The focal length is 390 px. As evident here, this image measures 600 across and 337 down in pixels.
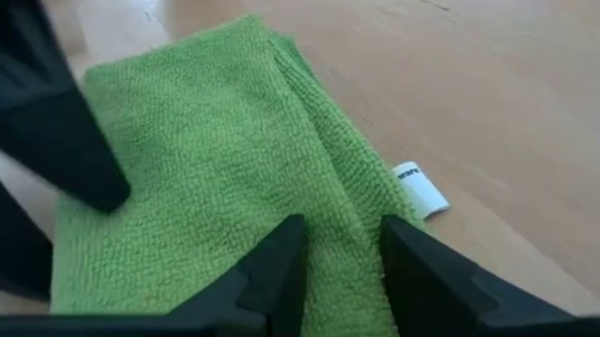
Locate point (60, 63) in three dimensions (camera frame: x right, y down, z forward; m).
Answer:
(-0.069, -0.030, 0.113)

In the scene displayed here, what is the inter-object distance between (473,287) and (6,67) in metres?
0.119

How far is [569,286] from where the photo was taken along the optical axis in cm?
9.2

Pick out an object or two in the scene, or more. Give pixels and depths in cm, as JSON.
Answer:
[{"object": "white label", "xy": [422, 189], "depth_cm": 11.8}]

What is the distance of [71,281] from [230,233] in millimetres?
50

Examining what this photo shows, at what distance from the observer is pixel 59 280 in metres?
0.120

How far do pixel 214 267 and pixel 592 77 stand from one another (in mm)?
139

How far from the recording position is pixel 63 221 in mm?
132

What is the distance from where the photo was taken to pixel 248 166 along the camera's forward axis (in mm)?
132

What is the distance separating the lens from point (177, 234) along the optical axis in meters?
0.122

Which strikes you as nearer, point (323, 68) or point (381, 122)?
point (381, 122)

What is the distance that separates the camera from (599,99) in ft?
0.402

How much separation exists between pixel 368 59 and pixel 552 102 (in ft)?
0.234

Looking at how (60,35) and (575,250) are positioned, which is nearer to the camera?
(575,250)

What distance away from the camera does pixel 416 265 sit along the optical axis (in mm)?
78

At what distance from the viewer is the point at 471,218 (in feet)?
0.358

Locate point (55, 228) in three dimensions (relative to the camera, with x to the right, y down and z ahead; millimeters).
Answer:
(-83, 20, 133)

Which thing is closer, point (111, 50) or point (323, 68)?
point (323, 68)
